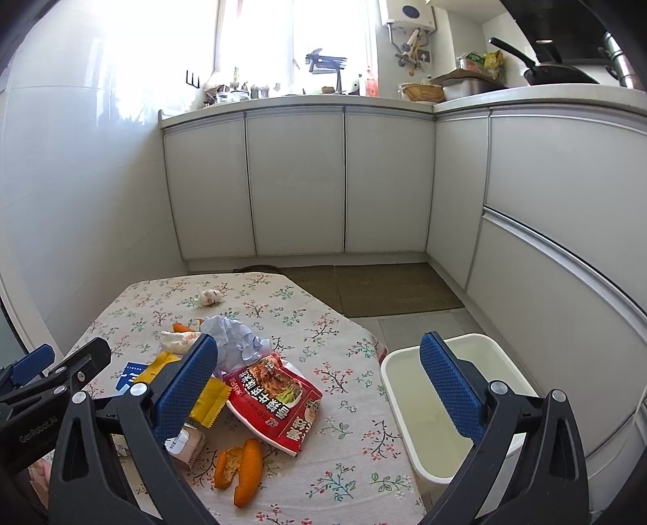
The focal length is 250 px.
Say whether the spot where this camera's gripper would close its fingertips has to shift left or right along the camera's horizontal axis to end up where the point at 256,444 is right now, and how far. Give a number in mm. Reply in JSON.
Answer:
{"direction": "left", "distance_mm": 67}

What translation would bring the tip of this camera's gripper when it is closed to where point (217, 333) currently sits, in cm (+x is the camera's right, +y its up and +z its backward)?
(-11.6, -3.9, -13.2)

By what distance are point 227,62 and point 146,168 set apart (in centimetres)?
107.6

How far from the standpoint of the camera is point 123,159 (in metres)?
0.617

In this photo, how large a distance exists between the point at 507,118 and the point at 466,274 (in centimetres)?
55.2

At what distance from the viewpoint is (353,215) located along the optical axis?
3.433ft

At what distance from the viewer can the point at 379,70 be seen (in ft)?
3.839

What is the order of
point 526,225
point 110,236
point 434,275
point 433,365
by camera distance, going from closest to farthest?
point 433,365
point 526,225
point 110,236
point 434,275

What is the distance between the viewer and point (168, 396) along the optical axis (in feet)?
0.210

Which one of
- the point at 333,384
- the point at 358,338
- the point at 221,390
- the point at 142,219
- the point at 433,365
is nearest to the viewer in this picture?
the point at 433,365

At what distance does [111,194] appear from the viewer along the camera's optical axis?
1.931ft

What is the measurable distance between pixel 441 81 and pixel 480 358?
935 mm

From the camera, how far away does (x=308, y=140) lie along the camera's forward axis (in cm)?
89.7

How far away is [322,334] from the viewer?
0.403m

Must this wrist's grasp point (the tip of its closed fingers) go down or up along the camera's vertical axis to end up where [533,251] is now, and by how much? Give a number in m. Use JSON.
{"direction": "up", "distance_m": 0.076}

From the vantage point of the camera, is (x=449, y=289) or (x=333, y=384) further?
(x=449, y=289)

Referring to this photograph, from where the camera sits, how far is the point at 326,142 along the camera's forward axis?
0.904 meters

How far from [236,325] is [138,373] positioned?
0.169 metres

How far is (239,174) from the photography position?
3.101 feet

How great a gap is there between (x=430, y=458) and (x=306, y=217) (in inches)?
37.46

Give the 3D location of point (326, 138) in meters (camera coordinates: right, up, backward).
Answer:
(0.032, 0.510, -0.897)

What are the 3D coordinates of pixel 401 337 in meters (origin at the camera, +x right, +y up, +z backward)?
(0.263, -0.222, -0.741)

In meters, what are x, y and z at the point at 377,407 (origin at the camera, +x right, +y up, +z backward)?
(0.072, -0.174, -0.269)

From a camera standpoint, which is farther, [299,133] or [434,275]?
[434,275]

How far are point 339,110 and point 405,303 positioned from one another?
0.799 m

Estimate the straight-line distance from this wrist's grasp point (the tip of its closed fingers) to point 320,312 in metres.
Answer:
0.326

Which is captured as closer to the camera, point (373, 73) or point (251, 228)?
point (251, 228)
